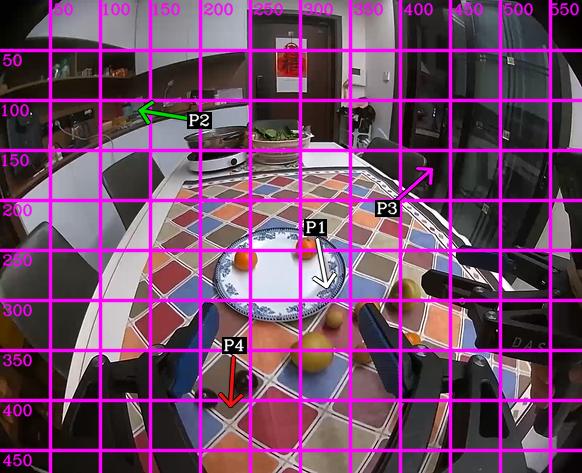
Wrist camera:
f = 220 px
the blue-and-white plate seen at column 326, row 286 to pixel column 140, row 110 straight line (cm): 243
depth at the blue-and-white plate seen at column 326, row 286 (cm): 34
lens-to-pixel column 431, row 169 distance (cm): 148
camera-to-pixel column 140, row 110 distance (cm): 156
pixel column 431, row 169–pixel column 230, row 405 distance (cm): 197
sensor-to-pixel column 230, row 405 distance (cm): 21
